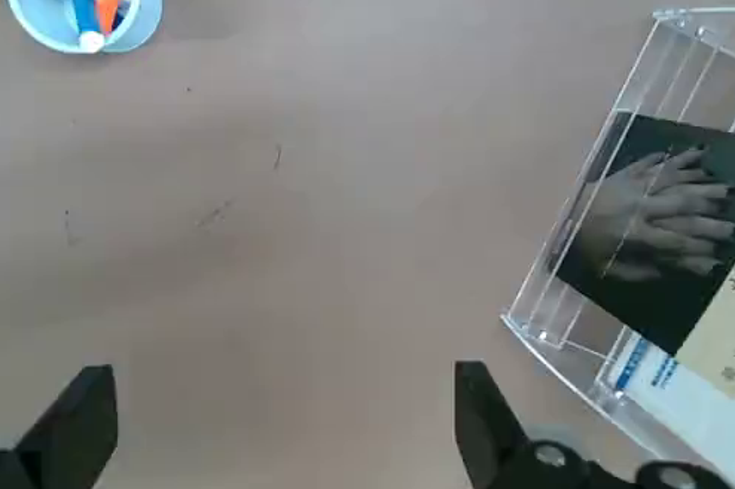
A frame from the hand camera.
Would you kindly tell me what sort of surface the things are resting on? A plain, brownish surface with a few dark marks.
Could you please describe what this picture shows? A robot gripper's black fingers reach over a mostly bare surface, with a light blue container holding colourful items at the top left and a clear plastic holder with printed materials at the right.
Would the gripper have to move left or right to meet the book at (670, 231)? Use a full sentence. From the hand's current position, the book at (670, 231) is to the right.
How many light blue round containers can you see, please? Just one.
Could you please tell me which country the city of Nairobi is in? Nairobi is in Kenya.
